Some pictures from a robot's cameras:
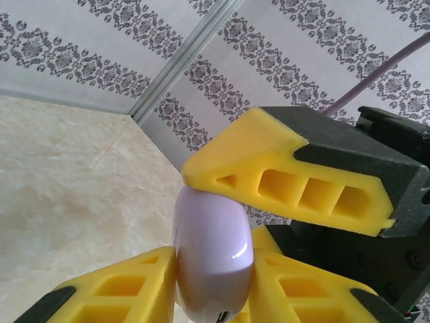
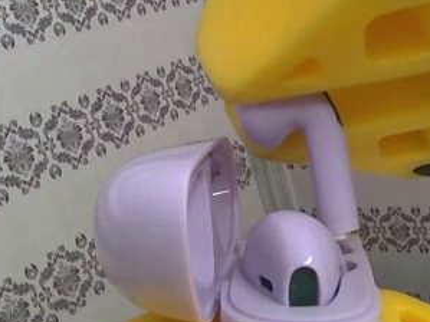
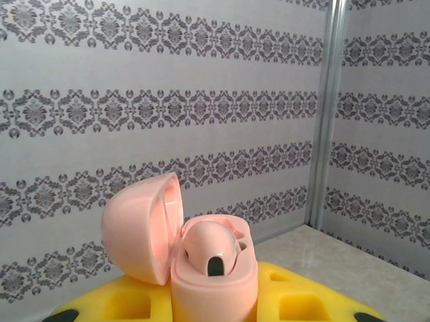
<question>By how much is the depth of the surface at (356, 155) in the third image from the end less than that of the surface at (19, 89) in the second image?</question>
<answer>50.1 cm.</answer>
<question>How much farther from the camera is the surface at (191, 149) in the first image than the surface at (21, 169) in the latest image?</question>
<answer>25.5 cm.</answer>
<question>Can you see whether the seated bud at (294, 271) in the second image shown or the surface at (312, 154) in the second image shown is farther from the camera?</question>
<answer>The surface at (312, 154) in the second image shown.</answer>
